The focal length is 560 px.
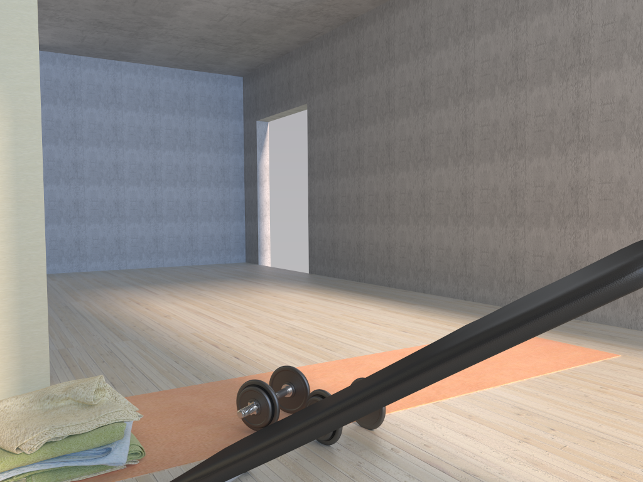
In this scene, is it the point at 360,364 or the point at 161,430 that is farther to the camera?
the point at 360,364

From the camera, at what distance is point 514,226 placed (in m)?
4.18

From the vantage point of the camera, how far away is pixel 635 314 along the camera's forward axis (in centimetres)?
343

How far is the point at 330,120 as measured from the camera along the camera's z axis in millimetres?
6283

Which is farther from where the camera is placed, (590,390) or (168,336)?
(168,336)

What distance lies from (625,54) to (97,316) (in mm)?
3935

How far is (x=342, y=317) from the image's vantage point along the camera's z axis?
12.8ft

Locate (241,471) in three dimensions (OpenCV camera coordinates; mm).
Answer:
(-156, 451, 1088)

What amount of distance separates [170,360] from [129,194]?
5.17m

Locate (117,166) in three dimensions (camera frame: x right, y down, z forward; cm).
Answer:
(-271, -100, 739)

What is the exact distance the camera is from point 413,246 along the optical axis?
16.9 feet

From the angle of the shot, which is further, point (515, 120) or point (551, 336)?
point (515, 120)

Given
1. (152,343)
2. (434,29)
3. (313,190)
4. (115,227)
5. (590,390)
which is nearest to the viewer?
(590,390)

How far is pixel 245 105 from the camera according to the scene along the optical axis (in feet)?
27.0

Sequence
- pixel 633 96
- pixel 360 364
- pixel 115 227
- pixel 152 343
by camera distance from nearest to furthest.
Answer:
pixel 360 364
pixel 152 343
pixel 633 96
pixel 115 227

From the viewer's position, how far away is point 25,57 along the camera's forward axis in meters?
2.18

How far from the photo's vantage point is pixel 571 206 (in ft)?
12.4

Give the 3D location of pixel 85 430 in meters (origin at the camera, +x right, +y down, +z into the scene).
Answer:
(-0.65, 0.52, 1.53)

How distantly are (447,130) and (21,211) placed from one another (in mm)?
3500

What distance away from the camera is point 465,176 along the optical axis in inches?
180

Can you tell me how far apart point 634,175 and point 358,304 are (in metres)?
2.15

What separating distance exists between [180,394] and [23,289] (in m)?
0.75

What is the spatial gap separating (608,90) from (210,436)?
126 inches
